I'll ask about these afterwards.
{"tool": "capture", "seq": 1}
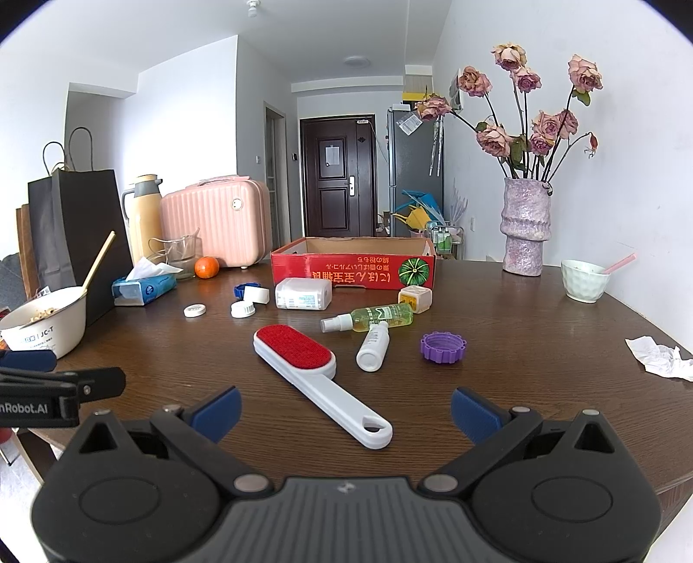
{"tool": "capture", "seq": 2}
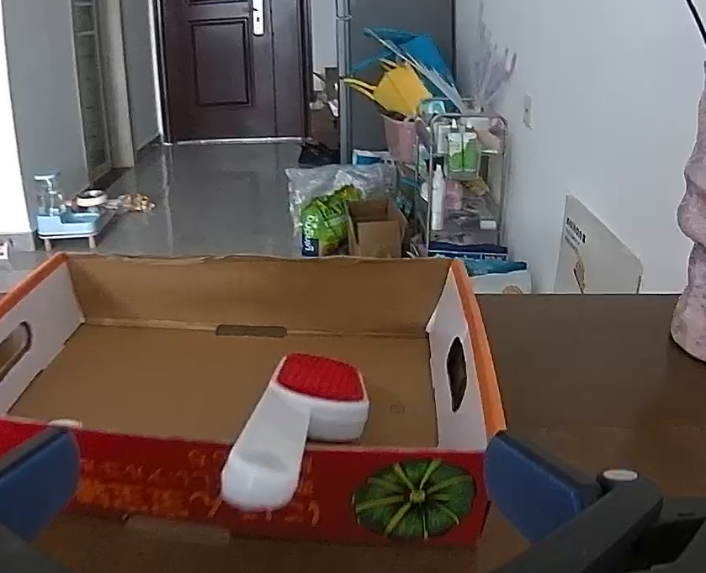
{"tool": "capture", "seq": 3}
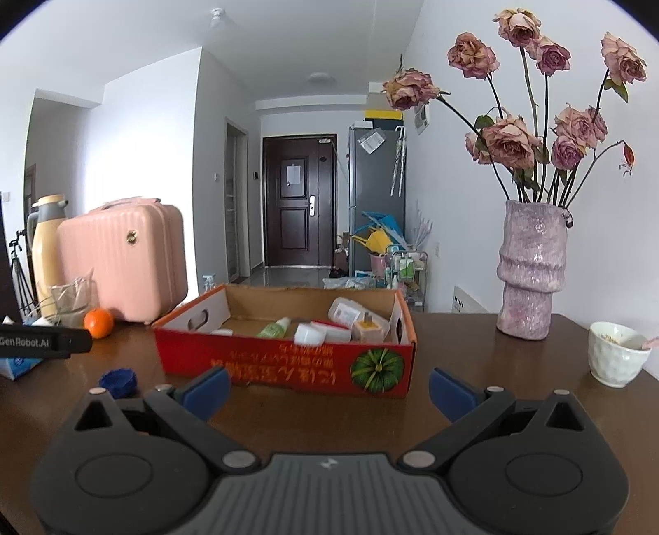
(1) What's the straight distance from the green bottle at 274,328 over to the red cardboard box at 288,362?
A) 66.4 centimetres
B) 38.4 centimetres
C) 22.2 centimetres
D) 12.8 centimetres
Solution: D
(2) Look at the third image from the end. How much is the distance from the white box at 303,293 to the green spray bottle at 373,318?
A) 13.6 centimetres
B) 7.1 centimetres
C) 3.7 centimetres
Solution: A
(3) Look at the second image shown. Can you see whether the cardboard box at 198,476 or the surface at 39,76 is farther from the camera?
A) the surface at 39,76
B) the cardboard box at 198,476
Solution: A
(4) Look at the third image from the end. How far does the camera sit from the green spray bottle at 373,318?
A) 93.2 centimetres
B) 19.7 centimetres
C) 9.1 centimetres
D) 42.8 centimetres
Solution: D
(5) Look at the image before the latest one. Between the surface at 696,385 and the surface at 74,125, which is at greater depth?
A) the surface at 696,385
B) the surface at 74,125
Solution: B
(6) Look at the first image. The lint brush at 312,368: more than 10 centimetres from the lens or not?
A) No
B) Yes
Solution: B
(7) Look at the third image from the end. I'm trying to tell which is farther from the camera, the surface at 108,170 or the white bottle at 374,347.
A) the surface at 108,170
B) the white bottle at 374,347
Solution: A
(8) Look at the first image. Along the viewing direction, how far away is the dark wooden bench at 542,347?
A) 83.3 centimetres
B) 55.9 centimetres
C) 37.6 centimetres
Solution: C
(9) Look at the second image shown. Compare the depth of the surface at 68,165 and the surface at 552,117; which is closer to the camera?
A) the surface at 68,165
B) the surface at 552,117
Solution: B
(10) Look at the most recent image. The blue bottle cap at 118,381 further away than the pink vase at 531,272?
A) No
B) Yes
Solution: A
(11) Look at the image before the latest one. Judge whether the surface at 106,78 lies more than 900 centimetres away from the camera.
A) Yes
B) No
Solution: B
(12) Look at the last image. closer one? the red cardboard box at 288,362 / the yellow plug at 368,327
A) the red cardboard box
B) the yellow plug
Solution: A
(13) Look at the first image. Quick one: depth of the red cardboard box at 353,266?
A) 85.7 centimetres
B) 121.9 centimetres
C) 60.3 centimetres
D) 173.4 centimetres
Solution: C
